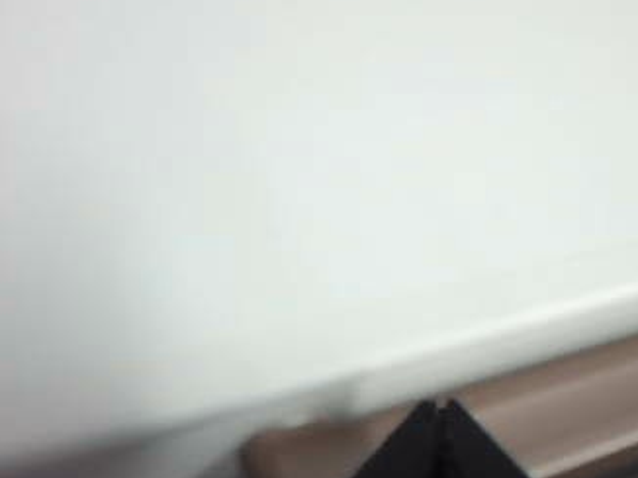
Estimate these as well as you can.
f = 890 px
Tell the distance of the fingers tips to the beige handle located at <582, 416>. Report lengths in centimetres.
7.1
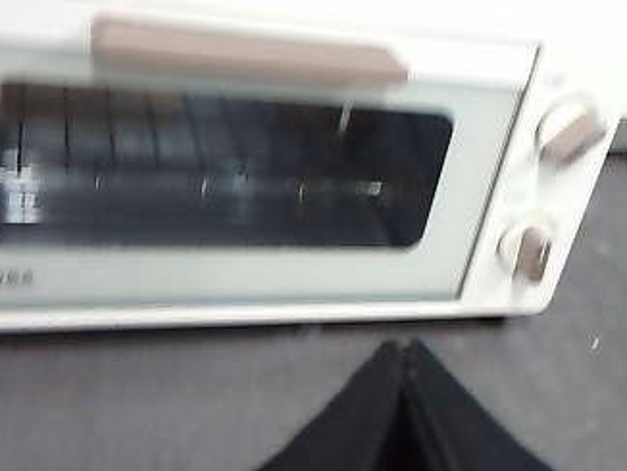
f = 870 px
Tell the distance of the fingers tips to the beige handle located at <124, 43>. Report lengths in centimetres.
26.7
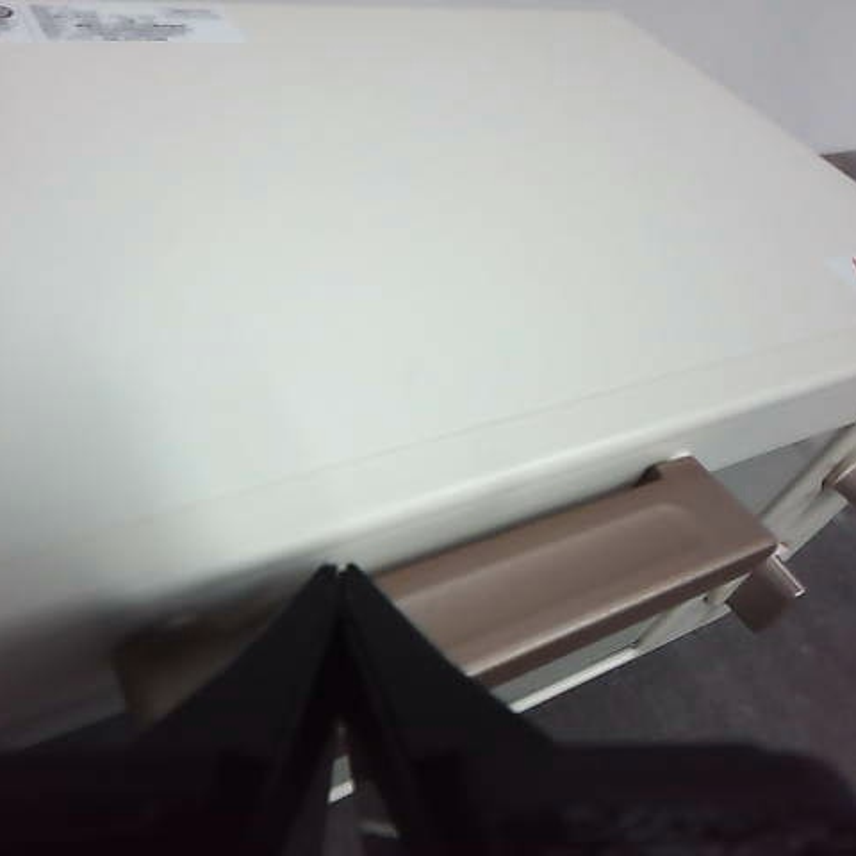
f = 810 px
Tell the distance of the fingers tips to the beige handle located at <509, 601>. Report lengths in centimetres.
4.1
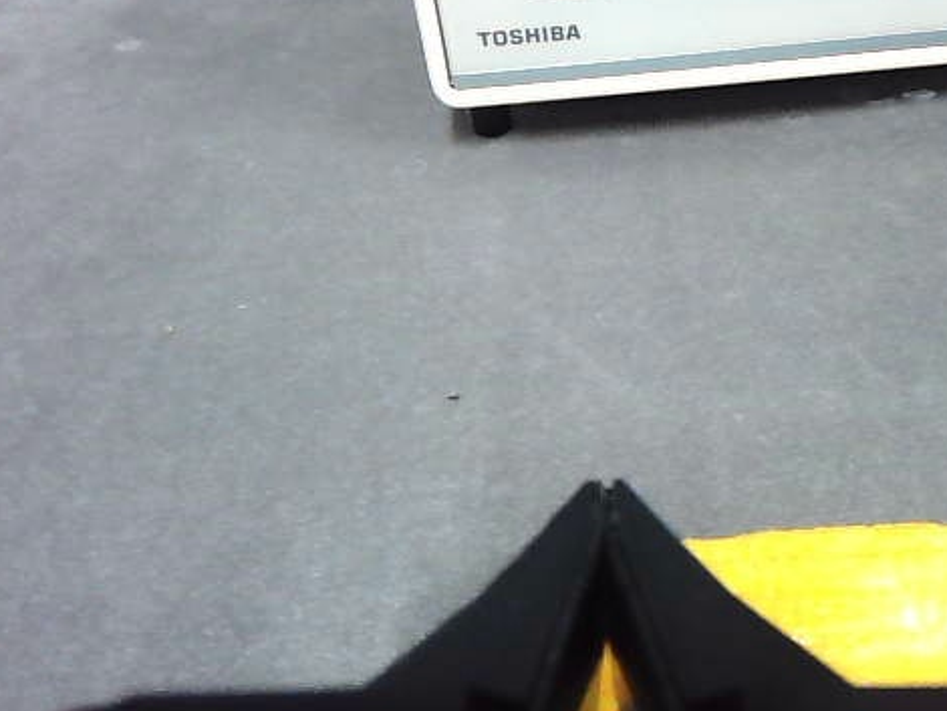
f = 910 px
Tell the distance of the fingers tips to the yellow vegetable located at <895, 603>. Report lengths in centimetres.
8.3
